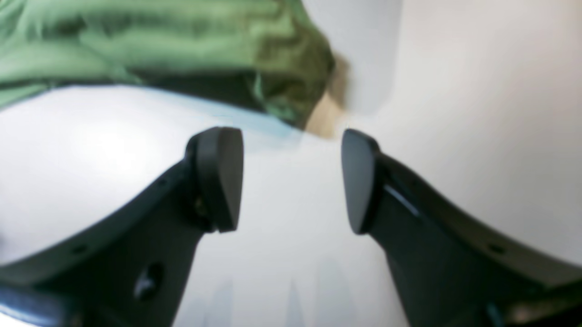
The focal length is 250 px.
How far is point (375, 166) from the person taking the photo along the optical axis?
0.083 meters

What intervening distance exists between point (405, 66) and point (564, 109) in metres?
0.167

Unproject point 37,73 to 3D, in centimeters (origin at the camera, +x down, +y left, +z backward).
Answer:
(-8.6, 24.2, -23.3)

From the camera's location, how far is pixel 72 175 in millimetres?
213

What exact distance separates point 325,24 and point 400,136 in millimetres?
143

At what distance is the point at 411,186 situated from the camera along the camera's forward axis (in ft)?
0.241

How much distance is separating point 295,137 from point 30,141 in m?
0.236

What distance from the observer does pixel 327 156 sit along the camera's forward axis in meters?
0.228

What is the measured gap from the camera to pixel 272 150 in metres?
0.227

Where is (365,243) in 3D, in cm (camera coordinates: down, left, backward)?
(6.7, -6.2, -20.9)

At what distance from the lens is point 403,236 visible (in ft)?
0.239

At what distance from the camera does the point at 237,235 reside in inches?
8.14

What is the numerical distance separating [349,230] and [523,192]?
0.539 feet

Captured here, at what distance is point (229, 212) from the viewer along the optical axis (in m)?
0.089

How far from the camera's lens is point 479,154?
23.2 centimetres

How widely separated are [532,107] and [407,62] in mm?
132

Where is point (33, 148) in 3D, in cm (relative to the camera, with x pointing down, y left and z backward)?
(-1.3, 22.8, -21.7)

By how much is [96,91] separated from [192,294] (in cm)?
20.4
